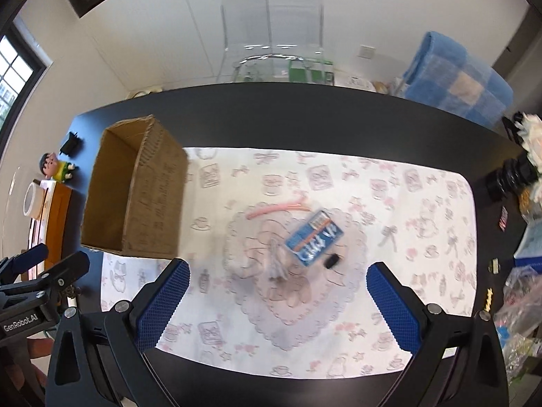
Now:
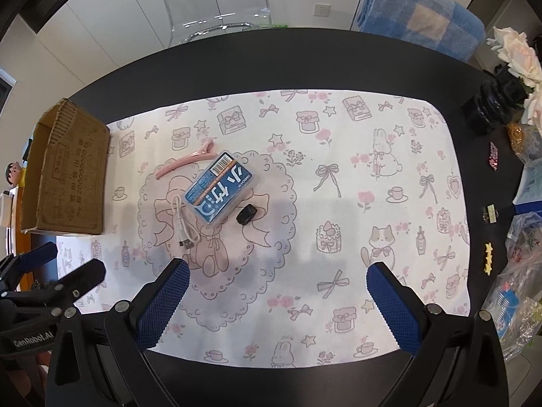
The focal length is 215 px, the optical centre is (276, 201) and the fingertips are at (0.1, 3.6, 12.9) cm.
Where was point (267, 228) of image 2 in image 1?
[343, 272]
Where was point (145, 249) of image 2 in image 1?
[229, 280]
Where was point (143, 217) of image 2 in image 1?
[230, 251]
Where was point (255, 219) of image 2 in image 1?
[336, 264]
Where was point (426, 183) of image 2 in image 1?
[452, 243]
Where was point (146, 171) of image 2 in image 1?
[235, 208]
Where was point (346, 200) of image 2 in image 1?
[398, 254]
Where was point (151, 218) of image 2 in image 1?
[239, 253]
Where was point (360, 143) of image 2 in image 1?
[412, 211]
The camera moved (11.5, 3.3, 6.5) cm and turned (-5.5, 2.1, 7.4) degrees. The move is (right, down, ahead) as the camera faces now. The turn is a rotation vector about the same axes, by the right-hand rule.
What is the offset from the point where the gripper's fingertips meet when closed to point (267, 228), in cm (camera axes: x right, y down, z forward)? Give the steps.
Match in image 1: (343, 272)
Lens distortion: too large to triangulate
Depth ≈ 25.6 cm
Right of the camera ≈ -1.2 cm
Down from the camera ≈ 3.3 cm
From the fingertips = (right, down, depth) - fingertips = (-1.2, 3.3, 25.6) - (0.1, 3.6, 12.9) = (-1.3, -0.3, 12.7) cm
Between the fingers? no
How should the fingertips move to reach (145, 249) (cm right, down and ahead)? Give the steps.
Match in image 1: (229, 280)
Lens distortion: too large to triangulate
Depth ≈ 25.6 cm
Right of the camera ≈ -18.5 cm
Down from the camera ≈ 6.8 cm
From the fingertips = (right, down, depth) - fingertips = (-18.5, 6.8, 25.6) - (0.1, 3.6, 12.9) = (-18.6, 3.2, 12.7) cm
Between the fingers? no
